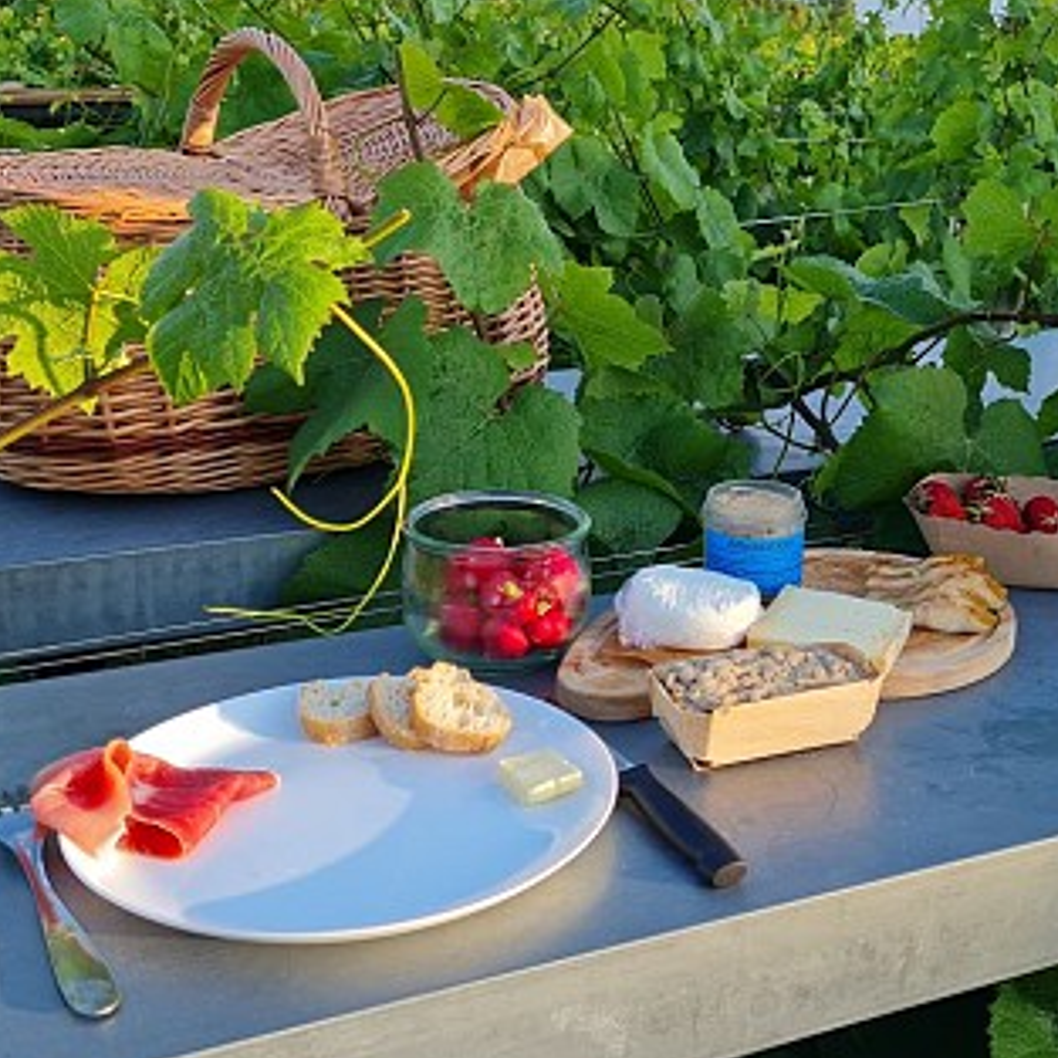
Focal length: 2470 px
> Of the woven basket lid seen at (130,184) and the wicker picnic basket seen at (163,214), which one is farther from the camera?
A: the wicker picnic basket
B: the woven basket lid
B
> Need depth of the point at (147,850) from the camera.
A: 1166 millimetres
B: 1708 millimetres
A
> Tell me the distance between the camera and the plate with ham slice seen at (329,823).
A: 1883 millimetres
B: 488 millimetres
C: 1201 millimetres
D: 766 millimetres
C
